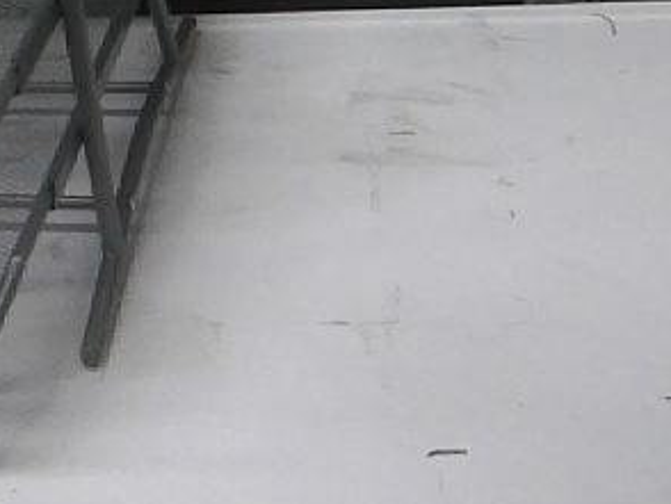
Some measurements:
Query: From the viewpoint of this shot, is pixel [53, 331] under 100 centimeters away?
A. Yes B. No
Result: A. Yes
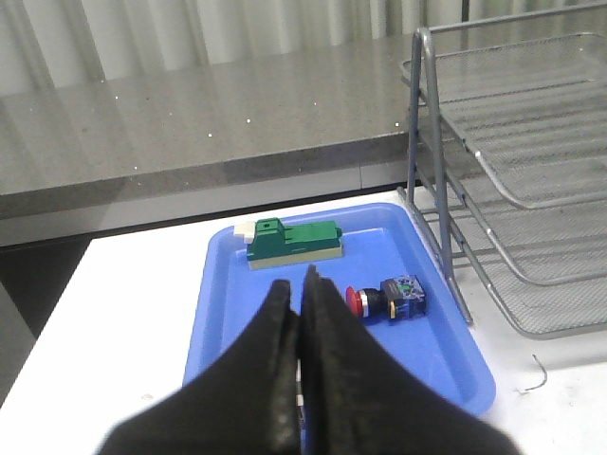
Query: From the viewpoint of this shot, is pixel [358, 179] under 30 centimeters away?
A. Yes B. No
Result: B. No
